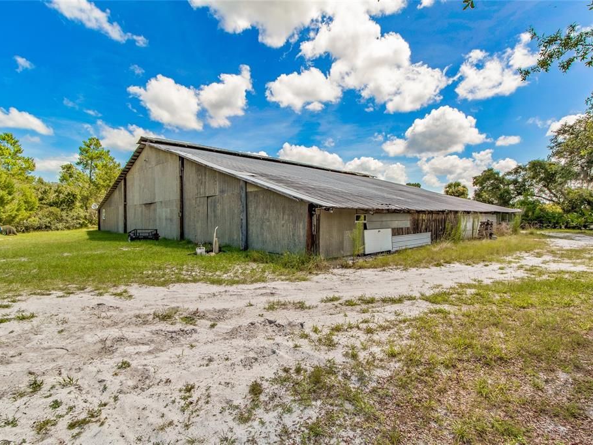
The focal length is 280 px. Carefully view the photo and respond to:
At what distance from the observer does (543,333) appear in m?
3.95

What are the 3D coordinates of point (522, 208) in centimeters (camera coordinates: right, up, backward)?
(2429, 150, -2946)

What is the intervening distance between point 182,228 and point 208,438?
14.7m

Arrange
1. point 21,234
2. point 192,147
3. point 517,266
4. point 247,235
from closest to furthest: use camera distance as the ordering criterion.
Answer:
point 517,266, point 247,235, point 192,147, point 21,234

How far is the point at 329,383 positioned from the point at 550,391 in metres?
2.22

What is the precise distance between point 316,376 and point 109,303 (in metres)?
4.62

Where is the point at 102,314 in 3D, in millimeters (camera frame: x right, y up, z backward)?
(-3380, -1613, -4898)

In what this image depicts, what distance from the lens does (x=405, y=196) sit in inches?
672

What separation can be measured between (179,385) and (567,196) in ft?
123

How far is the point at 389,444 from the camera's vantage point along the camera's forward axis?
2164mm

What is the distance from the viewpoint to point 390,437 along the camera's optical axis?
7.32 feet

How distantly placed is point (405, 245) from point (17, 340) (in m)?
12.4

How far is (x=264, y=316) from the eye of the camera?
4845 mm

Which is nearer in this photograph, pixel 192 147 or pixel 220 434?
pixel 220 434

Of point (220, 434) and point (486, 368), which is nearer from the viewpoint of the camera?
point (220, 434)

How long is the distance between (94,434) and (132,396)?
0.46 m

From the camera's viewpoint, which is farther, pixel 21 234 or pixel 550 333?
pixel 21 234

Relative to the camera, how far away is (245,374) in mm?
3115

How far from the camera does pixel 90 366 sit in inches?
128

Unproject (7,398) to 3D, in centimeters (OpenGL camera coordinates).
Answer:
(-280, -170, -273)

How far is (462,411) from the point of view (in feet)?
8.21

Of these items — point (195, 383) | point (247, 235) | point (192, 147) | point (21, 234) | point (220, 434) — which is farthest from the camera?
point (21, 234)

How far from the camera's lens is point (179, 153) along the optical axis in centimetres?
1522
